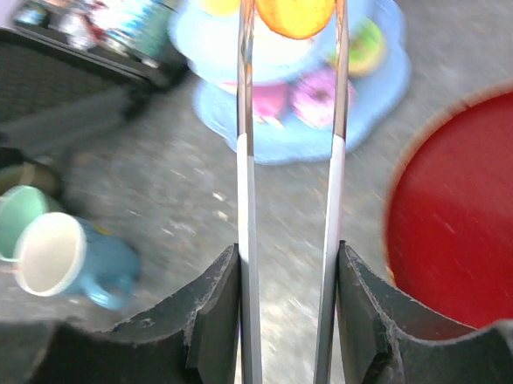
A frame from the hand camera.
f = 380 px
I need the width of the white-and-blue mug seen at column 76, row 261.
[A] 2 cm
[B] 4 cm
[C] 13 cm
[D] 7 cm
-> D
